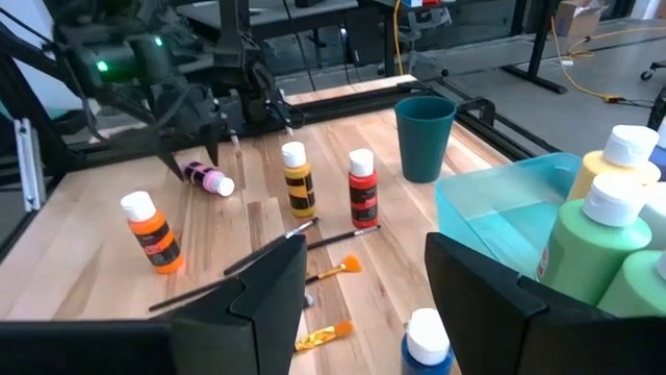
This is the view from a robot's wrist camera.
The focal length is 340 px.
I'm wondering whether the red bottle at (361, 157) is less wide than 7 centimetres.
yep

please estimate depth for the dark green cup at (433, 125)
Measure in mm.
I'd estimate 429 millimetres.

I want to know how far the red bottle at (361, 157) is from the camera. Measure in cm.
Its depth is about 37.8 centimetres.

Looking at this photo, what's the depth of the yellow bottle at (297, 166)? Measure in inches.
Close to 16.2 inches.

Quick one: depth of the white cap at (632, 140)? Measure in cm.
Its depth is about 24.4 centimetres.

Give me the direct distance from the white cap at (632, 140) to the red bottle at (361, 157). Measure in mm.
roughly 232 millimetres

